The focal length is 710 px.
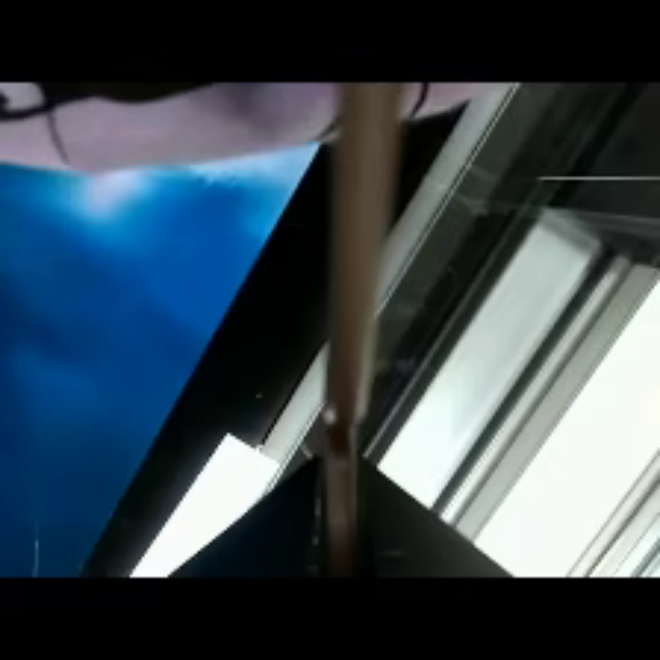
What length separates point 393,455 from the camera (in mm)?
276

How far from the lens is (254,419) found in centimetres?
27.8

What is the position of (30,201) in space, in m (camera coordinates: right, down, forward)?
(-0.098, -0.050, 0.250)

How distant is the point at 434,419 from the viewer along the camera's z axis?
274 millimetres

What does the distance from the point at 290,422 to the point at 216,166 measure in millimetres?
101

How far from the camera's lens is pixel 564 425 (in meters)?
0.263

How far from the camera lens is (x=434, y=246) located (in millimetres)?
259

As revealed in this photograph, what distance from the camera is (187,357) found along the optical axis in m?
0.270

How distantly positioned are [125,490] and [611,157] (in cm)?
21.7

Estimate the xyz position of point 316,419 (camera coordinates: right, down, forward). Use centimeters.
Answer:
(0.4, 3.1, 27.8)

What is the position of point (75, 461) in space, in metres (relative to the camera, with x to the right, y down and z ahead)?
(-0.090, 0.046, 0.276)

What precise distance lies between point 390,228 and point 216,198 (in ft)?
0.209

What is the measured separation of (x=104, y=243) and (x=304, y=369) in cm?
8.8

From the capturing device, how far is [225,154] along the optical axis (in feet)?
0.821

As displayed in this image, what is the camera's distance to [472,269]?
0.856 feet

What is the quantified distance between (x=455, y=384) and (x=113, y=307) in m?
0.132

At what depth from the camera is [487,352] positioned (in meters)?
0.268

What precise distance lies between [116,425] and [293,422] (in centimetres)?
6.9
